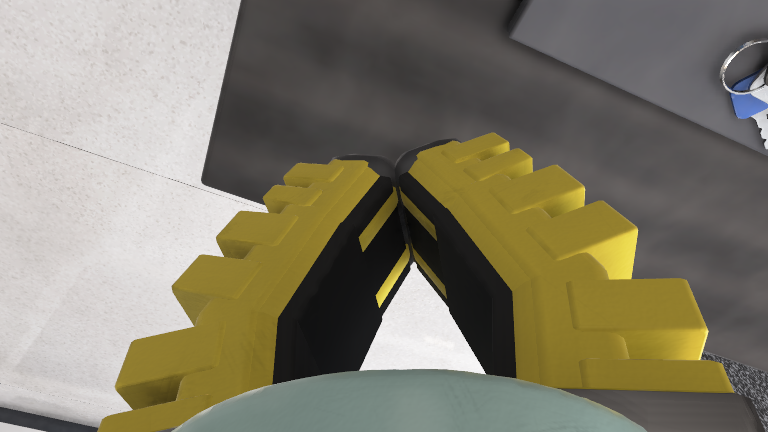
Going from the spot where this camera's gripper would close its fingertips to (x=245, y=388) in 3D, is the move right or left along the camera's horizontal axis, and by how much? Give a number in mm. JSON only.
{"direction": "left", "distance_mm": 24}

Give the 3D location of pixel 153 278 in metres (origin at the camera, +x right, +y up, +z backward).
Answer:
(-0.678, -0.184, -1.476)

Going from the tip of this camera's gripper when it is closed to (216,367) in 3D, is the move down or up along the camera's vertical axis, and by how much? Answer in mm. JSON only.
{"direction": "down", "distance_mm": 20}

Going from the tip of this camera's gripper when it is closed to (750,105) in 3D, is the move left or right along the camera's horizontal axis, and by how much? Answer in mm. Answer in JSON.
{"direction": "right", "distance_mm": 174}

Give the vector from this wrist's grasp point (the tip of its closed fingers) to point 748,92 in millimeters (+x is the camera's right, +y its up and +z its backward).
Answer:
(168, 61, -120)

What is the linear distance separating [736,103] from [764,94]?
11 millimetres

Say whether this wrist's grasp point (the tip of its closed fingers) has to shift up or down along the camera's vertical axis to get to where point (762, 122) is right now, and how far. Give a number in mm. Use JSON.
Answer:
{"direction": "up", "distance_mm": 49}

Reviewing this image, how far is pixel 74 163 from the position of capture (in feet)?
4.006

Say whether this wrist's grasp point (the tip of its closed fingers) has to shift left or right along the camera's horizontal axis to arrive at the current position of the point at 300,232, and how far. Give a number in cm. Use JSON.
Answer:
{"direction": "left", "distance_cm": 2.1}

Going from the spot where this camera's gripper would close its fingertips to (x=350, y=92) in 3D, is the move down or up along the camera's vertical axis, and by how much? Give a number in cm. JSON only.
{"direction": "up", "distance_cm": 6.7}

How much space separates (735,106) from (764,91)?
0.013 meters

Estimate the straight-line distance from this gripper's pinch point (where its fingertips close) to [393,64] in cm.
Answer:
15.5

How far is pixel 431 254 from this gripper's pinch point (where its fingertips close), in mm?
12

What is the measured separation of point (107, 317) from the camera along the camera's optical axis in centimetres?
160.3

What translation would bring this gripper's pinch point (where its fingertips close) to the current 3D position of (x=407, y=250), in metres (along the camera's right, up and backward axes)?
(0.001, -0.006, -0.005)

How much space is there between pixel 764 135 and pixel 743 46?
5.7cm

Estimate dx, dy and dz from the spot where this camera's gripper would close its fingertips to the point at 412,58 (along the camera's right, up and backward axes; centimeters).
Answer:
(0.9, 8.0, -13.1)

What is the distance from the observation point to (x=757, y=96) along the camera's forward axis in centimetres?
24.0

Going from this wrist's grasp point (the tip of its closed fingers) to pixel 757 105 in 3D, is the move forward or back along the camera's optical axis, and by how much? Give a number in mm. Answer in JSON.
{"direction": "forward", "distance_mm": 127}

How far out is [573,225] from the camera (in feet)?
0.266
